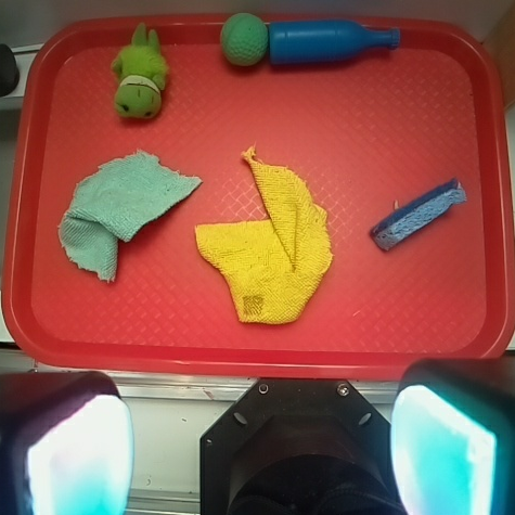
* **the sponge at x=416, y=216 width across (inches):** 0.9
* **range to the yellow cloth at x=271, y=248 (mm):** 278
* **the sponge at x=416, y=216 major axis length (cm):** 7.4
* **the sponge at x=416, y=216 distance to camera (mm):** 260
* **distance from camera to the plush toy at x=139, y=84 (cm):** 28.3
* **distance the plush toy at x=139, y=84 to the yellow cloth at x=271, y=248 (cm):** 17.1
